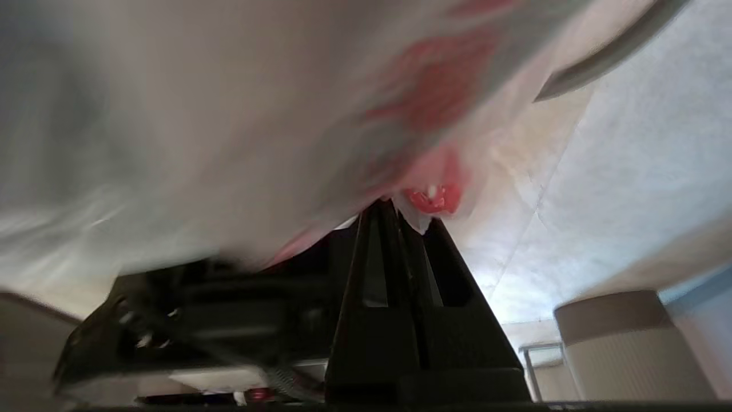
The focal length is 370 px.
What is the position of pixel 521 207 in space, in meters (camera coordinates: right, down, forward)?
(0.246, 0.001, 0.594)

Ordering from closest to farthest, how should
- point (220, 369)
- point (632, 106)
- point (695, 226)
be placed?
point (220, 369), point (632, 106), point (695, 226)

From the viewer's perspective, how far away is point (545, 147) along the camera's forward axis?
484 mm

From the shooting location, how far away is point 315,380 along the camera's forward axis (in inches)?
12.69

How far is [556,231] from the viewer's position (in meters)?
0.664

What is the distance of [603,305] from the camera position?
940 millimetres

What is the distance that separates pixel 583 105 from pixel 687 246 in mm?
551

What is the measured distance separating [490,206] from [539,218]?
0.346 ft

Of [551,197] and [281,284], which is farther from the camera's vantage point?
[551,197]

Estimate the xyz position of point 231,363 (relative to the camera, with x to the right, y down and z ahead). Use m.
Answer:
(-0.114, 0.131, 0.306)

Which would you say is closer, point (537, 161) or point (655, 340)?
point (537, 161)

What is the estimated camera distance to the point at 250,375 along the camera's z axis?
0.322 m

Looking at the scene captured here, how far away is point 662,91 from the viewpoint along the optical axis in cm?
41.9

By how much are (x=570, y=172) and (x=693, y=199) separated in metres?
0.260

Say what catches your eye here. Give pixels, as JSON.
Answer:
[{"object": "new bag", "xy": [420, 220]}]

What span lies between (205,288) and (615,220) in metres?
0.662

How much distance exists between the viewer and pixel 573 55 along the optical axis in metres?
0.376

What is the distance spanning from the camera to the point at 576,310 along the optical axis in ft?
3.224
